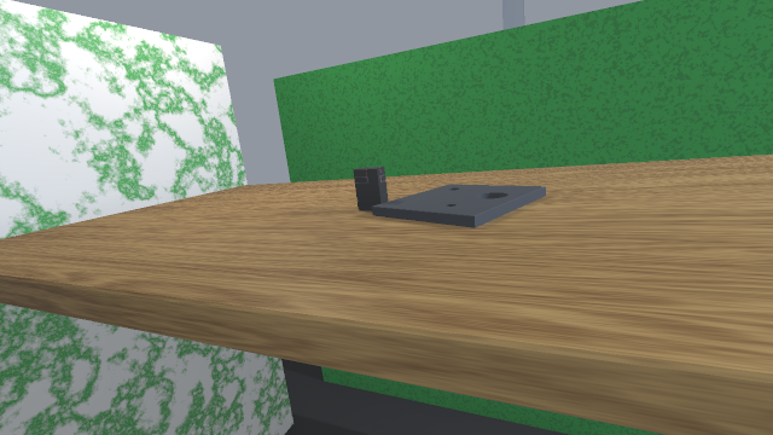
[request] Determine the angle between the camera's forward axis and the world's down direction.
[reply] Approx. 77 degrees
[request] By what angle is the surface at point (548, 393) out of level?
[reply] Approx. 90 degrees
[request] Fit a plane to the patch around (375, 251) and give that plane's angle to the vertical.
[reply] Approx. 90 degrees
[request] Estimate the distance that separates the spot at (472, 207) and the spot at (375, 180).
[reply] Approx. 12 centimetres
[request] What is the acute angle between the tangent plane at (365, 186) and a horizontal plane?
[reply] Approx. 90 degrees
